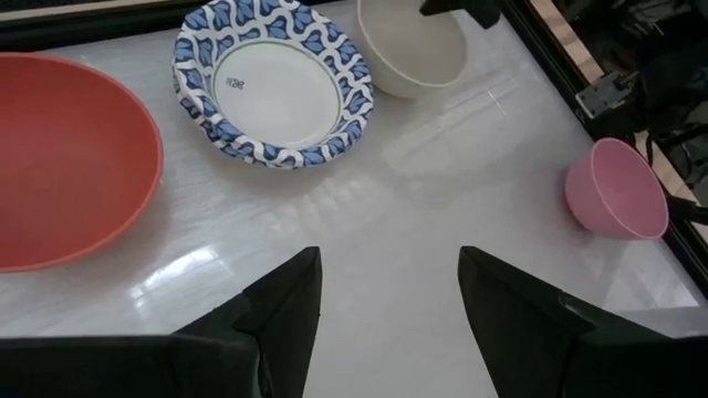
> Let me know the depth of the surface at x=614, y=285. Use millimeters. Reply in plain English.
Seen from the camera, the surface at x=614, y=285 lies at a depth of 512 mm.
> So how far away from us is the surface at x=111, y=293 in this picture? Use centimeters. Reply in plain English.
The depth of the surface at x=111, y=293 is 27.0 cm.
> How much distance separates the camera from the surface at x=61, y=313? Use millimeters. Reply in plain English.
Looking through the camera, the surface at x=61, y=313 is about 254 mm away.
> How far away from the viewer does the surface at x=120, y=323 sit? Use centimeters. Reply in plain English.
The camera sees the surface at x=120, y=323 at a depth of 26.5 cm.
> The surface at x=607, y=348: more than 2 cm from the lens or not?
Yep.
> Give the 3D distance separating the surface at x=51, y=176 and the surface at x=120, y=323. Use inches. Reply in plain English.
The estimated distance from the surface at x=120, y=323 to the surface at x=51, y=176 is 4.9 in.
